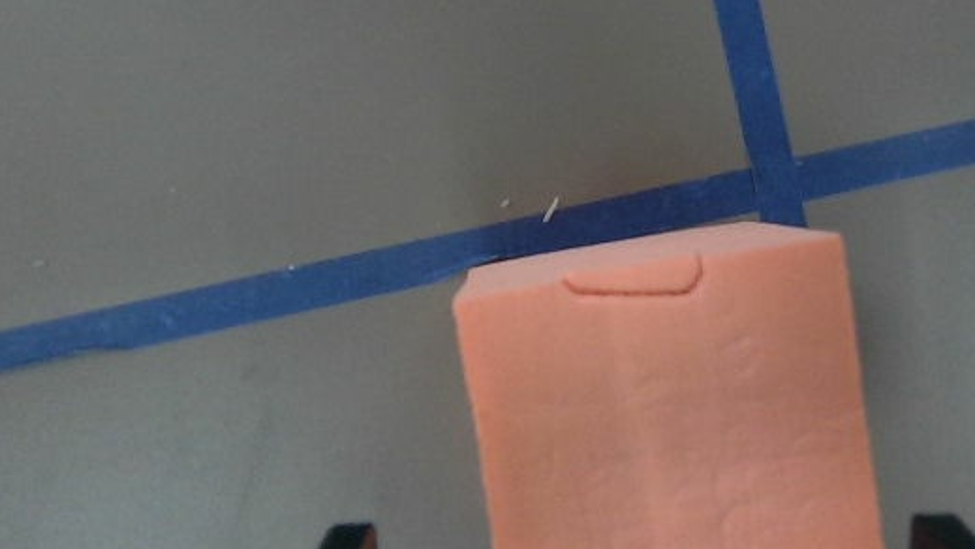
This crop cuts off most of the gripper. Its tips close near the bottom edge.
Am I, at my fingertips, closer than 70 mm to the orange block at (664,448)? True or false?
true
